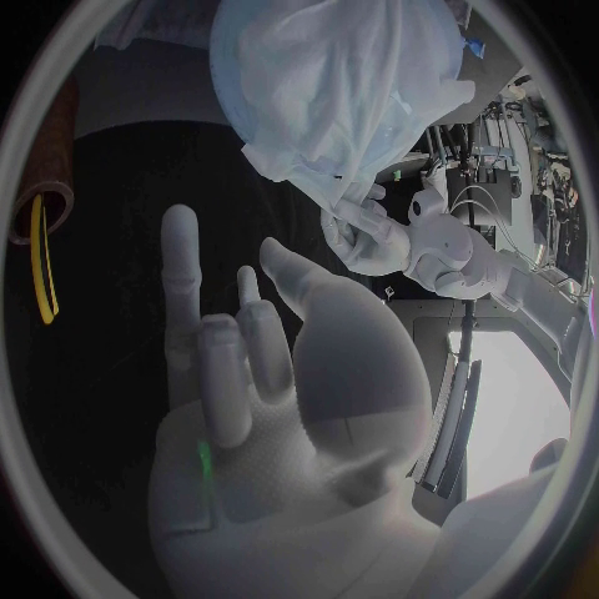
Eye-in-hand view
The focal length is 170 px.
[request] I want to know how far the spot at x=403, y=292 is from the camera.
[reply] 2.77 meters
[request] The spot at x=236, y=255 or the spot at x=432, y=338: which one is nearer the camera?
[reply] the spot at x=236, y=255
[request] Camera-to-spot at x=437, y=307 range?
[reply] 2.25 meters
[request] farther from camera: the spot at x=437, y=355 than the spot at x=246, y=166? (Y/N)
[reply] Y
[request] What's the 3D distance the spot at x=403, y=292 to the spot at x=236, y=255?
[reply] 3.12 meters
